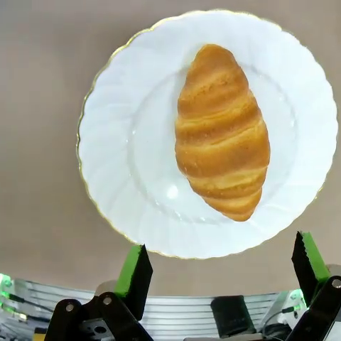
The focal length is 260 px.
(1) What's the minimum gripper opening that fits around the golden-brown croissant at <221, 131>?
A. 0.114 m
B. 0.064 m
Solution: B.
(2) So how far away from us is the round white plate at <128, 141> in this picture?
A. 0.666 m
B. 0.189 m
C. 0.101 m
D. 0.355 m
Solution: B.
